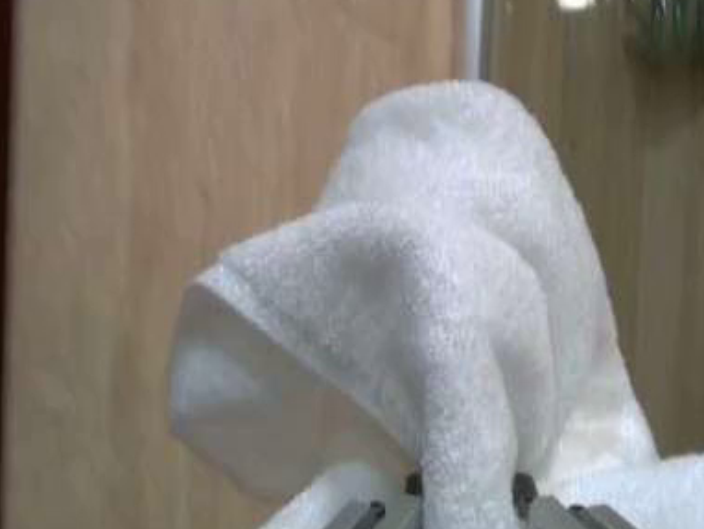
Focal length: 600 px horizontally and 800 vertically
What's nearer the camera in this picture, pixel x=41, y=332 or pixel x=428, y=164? Pixel x=428, y=164 is the nearer one.
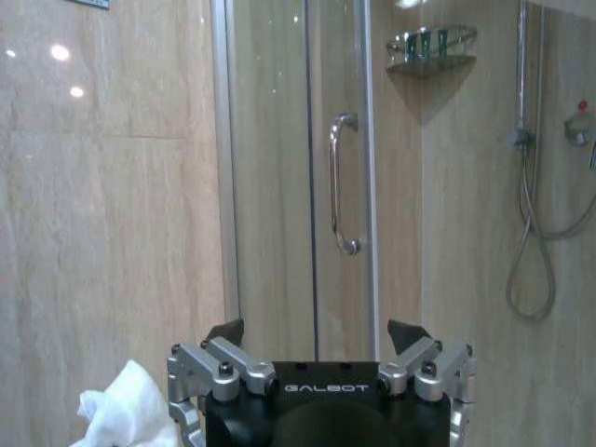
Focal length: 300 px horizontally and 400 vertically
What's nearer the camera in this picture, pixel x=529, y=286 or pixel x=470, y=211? Pixel x=529, y=286 is the nearer one.
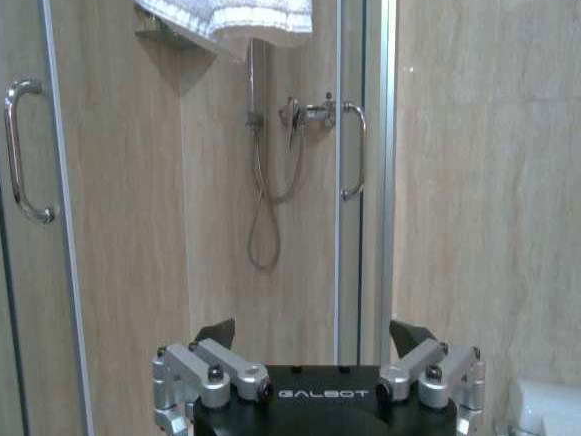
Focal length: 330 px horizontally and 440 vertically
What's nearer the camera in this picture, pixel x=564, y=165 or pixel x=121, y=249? Pixel x=564, y=165 is the nearer one.
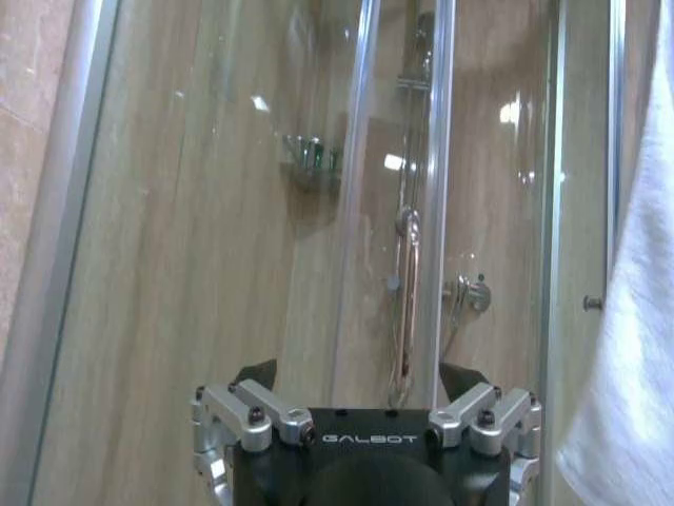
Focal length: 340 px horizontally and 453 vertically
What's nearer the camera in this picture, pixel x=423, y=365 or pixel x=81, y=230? Pixel x=423, y=365 is the nearer one.
